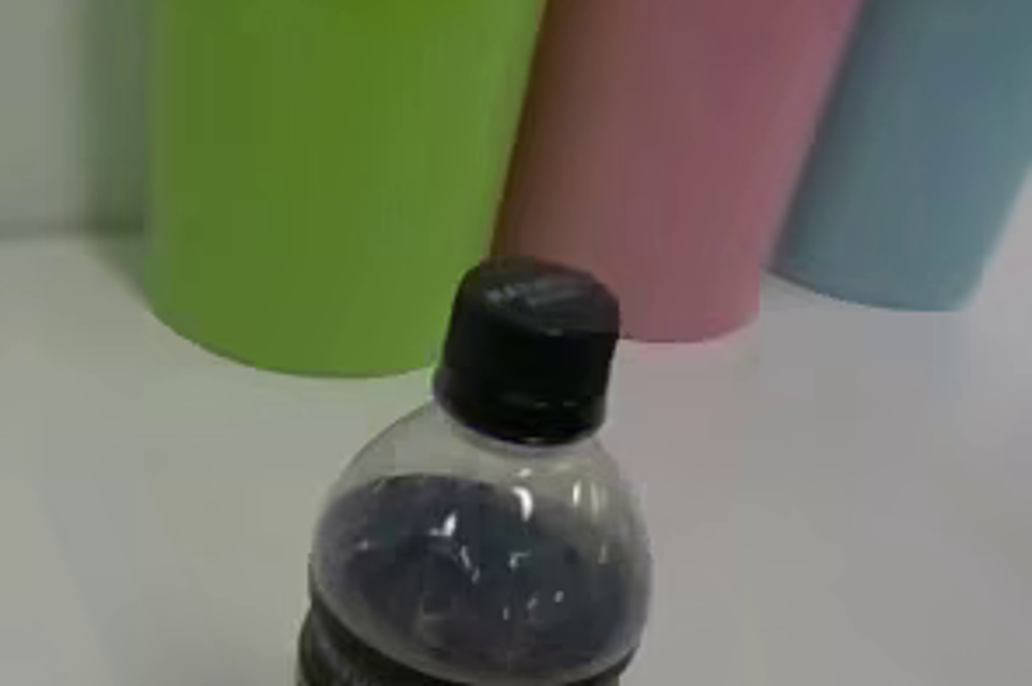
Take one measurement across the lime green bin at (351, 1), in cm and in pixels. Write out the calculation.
Real span: about 14.6 cm
Edge pixels: (156, 19), (523, 93)
Span in pixels = sqrt((523 - 156)^2 + (93 - 19)^2) = 374 px
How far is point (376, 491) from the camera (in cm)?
26.2
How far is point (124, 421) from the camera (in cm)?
53.0
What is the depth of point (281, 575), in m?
0.464
